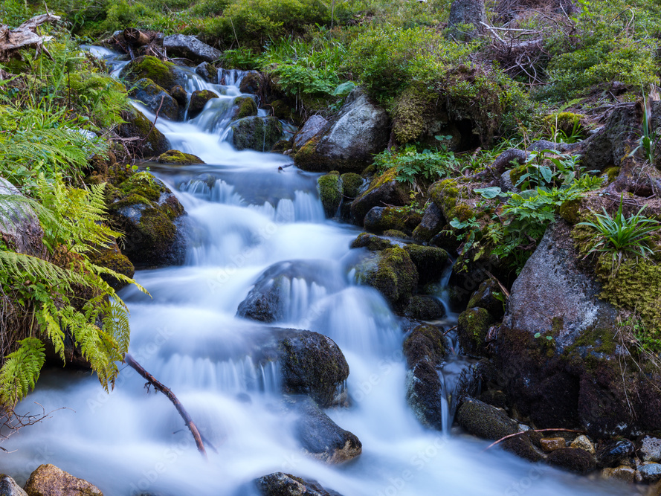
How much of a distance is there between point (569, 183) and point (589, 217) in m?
0.82

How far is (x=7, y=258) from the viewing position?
230cm

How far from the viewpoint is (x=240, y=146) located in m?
9.38

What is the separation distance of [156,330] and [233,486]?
186 centimetres

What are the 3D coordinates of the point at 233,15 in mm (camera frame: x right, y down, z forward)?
(-3095, -7379, 13446)

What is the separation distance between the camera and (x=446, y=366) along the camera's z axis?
4.23 metres

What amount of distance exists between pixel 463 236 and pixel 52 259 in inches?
162

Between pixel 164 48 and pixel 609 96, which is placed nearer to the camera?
pixel 609 96

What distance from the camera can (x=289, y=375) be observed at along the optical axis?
12.4ft

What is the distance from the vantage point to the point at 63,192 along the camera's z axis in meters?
2.97

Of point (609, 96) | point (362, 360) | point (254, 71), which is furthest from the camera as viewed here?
point (254, 71)

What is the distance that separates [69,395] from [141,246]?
229 cm

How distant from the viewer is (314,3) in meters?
13.5

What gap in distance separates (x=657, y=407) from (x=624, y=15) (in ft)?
29.0

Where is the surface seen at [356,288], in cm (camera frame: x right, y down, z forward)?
(31, 49, 517)

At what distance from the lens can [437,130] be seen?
739 centimetres

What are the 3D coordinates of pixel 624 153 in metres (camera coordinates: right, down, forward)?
(3.01, -0.97, 4.46)

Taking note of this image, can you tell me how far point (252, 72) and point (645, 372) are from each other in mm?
11272

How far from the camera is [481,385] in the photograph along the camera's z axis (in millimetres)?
4079

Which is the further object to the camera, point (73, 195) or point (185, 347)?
point (185, 347)

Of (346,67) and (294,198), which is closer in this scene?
(294,198)

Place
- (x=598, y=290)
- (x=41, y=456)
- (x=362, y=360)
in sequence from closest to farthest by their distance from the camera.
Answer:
(x=41, y=456)
(x=598, y=290)
(x=362, y=360)

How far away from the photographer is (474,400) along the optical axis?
382cm
